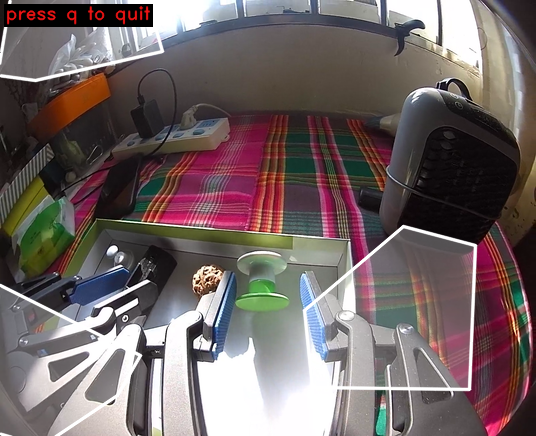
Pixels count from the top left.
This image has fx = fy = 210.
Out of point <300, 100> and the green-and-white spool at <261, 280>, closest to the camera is the green-and-white spool at <261, 280>.
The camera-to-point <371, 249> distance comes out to 6.1 inches.
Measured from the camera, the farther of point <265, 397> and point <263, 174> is point <263, 174>.
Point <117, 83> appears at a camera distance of 12.7 inches.
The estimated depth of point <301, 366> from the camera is 4.1 inches.
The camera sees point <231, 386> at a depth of 3.9 inches.
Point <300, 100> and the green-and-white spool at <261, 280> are 14.7 inches apart.
